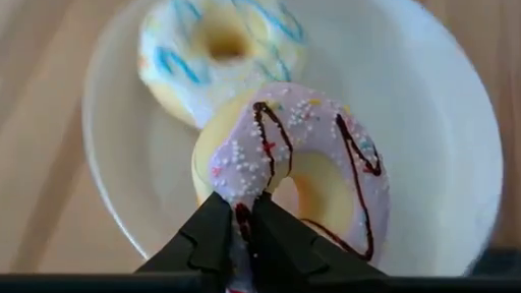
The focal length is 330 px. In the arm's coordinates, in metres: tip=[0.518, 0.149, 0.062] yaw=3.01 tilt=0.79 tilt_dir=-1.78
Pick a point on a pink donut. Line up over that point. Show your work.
Pink donut: pixel (301, 175)
Going straight down, the gripper lands at: (229, 235)
Offset right in the image ≈ 0.020 m
Offset up in the image ≈ 0.014 m
Image right, in the arm's axes = (cos(yaw), sin(yaw)) = (cos(3.01), sin(3.01)) = (-0.991, 0.131)
Image up, in the arm's axes = (-sin(yaw), cos(yaw)) = (-0.131, -0.991)
Move = offset right × image right + offset up × image up = 0.020 × (-0.991, 0.131) + 0.014 × (-0.131, -0.991) = (-0.022, -0.011) m
Goal = tip + move = (0.518, 0.149) + (-0.022, -0.011) = (0.496, 0.138) m
Length of the move = √((-0.022)² + (-0.011)²) = 0.025 m
Already lined up (within 0.02 m)? 0.025 ≥ 0.02, so no
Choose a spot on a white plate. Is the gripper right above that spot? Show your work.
White plate: pixel (437, 109)
Going straight down, the gripper lands at: (229, 235)
Offset right in the image ≈ 0.112 m
Offset up in the image ≈ 0.067 m
Image right, in the arm's axes = (cos(yaw), sin(yaw)) = (cos(3.01), sin(3.01)) = (-0.991, 0.131)
Image up, in the arm's axes = (-sin(yaw), cos(yaw)) = (-0.131, -0.991)
Move = offset right × image right + offset up × image up = 0.112 × (-0.991, 0.131) + 0.067 × (-0.131, -0.991) = (-0.120, -0.052) m
Goal = tip + move = (0.518, 0.149) + (-0.120, -0.052) = (0.398, 0.097) m
Length of the move = √((-0.120)² + (-0.052)²) = 0.131 m
Lined up (within 0.02 m)? 0.131 ≥ 0.02, so no
